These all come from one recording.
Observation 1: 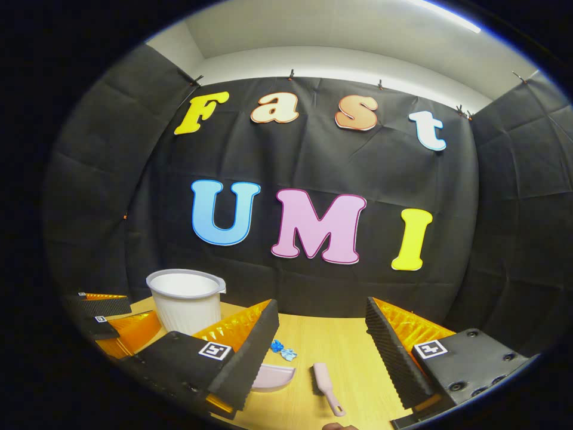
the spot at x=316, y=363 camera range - 36.7 cm
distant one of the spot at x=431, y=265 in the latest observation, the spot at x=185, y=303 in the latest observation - the spot at x=431, y=265 in the latest observation
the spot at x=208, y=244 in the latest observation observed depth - 81.9 cm
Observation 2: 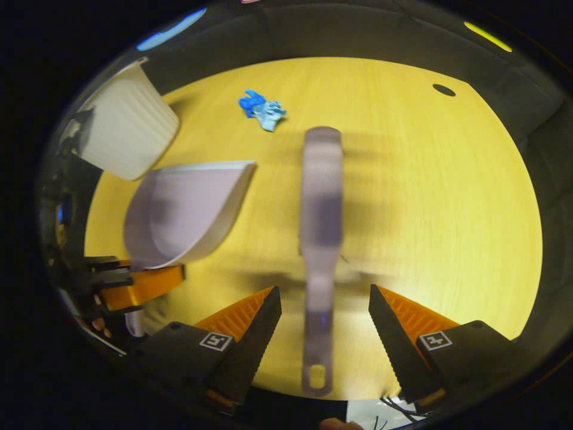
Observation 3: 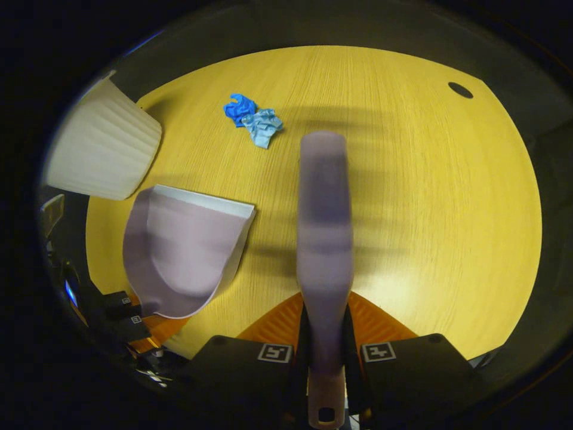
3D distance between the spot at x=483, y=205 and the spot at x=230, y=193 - 31.9 cm
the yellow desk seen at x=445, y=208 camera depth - 15.6 cm
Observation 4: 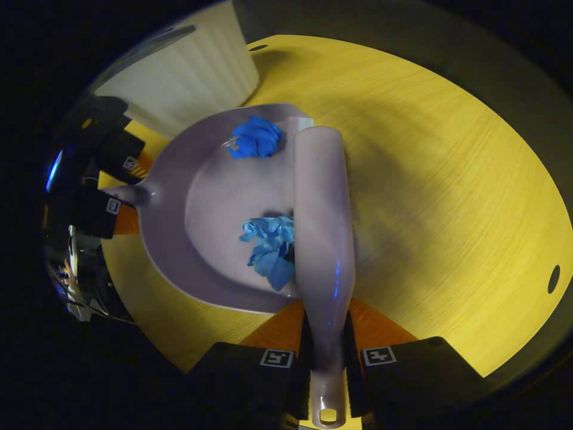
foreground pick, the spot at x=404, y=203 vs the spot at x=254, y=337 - the spot at x=254, y=337
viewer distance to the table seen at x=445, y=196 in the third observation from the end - 16.0 cm
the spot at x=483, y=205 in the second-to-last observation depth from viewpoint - 14.0 cm
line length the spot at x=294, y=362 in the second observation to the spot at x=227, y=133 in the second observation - 36.3 cm
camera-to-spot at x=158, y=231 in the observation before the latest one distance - 24.7 cm
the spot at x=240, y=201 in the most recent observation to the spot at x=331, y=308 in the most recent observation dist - 13.0 cm
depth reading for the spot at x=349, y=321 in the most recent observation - 9.0 cm
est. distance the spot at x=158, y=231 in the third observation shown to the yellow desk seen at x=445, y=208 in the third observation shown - 38.8 cm
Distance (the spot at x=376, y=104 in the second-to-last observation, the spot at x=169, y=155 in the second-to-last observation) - 33.5 cm
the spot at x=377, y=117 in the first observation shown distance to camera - 77.1 cm
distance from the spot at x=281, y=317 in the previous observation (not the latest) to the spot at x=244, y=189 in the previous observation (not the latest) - 16.1 cm
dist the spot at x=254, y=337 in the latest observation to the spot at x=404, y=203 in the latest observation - 16.6 cm
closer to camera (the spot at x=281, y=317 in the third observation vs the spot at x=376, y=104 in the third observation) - the spot at x=281, y=317 in the third observation
